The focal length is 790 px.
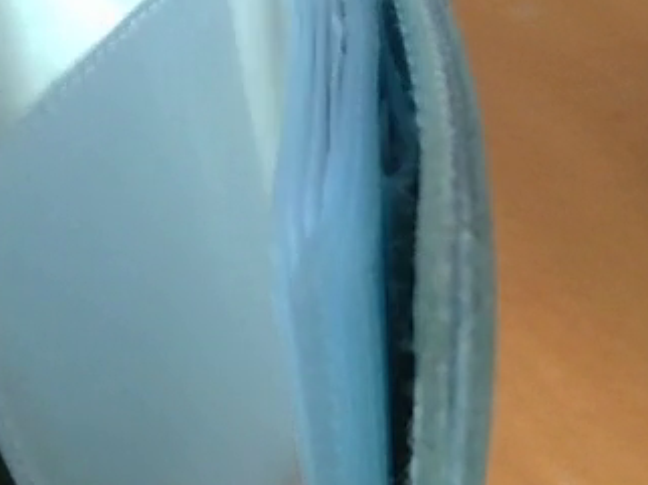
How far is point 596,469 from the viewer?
1.273 ft

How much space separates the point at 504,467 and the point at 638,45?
0.281 m

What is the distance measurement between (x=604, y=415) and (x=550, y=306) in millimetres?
67

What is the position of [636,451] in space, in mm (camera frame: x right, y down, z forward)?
(157, 105, 385)

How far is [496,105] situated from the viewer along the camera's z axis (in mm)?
509

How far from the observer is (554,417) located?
1.335ft

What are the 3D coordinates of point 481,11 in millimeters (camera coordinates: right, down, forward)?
(112, -162, 550)

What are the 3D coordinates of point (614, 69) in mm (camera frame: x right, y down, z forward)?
(186, -110, 492)

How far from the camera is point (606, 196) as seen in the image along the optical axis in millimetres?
454

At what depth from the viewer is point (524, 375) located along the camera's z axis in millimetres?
423

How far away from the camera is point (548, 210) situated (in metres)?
0.462

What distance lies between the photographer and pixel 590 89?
491 mm

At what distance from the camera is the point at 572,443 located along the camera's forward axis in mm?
398

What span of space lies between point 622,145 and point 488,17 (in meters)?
0.143

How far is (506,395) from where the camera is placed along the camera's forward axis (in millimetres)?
422
